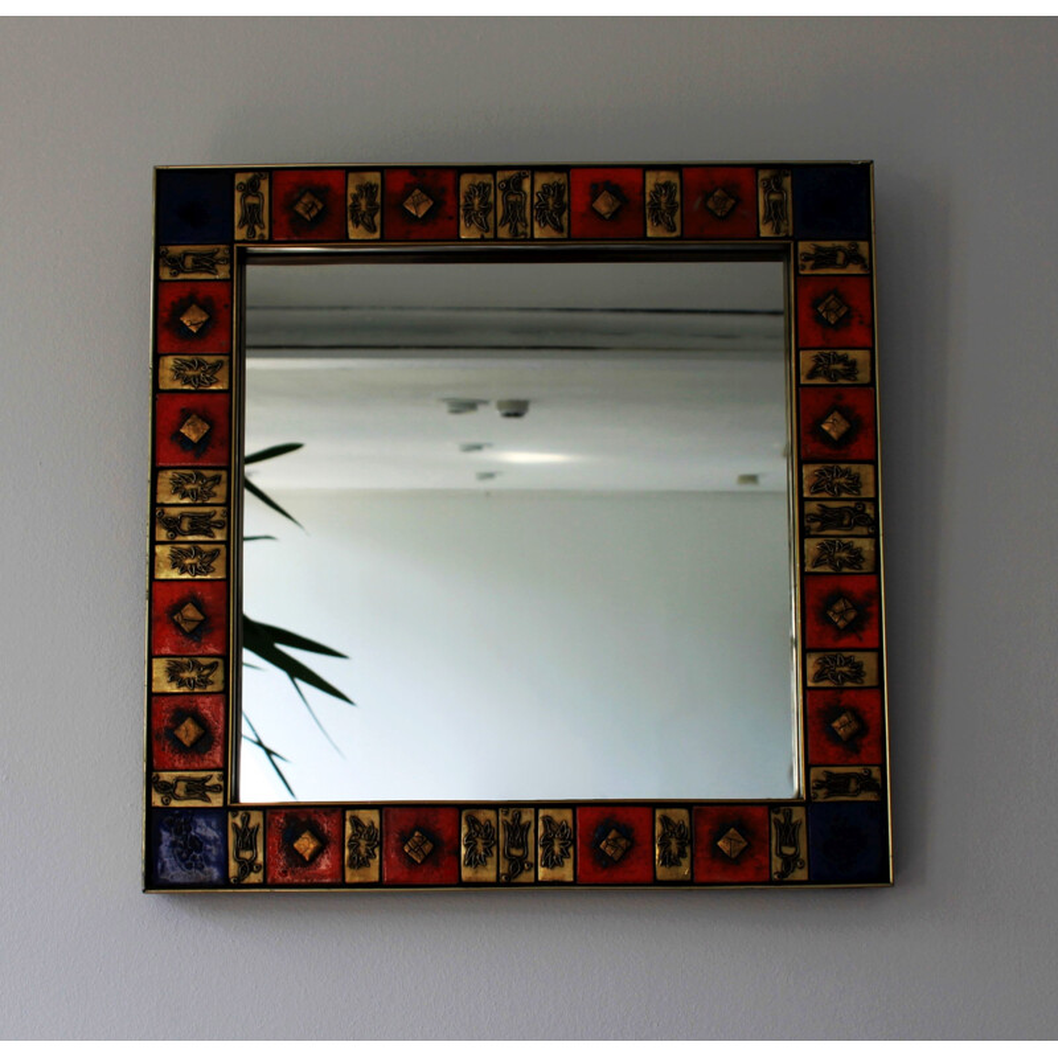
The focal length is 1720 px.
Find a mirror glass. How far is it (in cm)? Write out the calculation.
Position in the image: (517, 529)
Endpoints: (247, 478), (791, 589)
Apparent span = √((791 - 247)² + (589 - 478)²) = 555 px
Real span ≈ 45.5 cm
Distance = focal length × real span / apparent span = 1720 × 45.5 / 555 = 141.0 cm
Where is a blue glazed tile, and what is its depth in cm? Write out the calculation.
Position in the image: (847, 843)
Endpoints: (808, 812), (888, 874)
Apparent span = √((888 - 808)² + (874 - 812)²) = 101 px
Real span ≈ 8.1 cm
Distance = focal length × real span / apparent span = 1720 × 8.1 / 101 = 137.9 cm
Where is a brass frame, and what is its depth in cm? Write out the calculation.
Position in the image: (520, 232)
Endpoints: (150, 607), (874, 443)
Apparent span = √((874 - 150)² + (607 - 443)²) = 742 px
Real span ≈ 60.6 cm
Distance = focal length × real span / apparent span = 1720 × 60.6 / 742 = 140.5 cm
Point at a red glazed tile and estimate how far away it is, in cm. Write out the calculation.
Position in the image: (614, 845)
Endpoints: (603, 806), (626, 884)
Apparent span = √((626 - 603)² + (884 - 806)²) = 81 px
Real span ≈ 6.5 cm
Distance = focal length × real span / apparent span = 1720 × 6.5 / 81 = 138.0 cm
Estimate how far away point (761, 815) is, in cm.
138.4
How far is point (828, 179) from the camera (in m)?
1.423
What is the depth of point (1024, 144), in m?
1.461
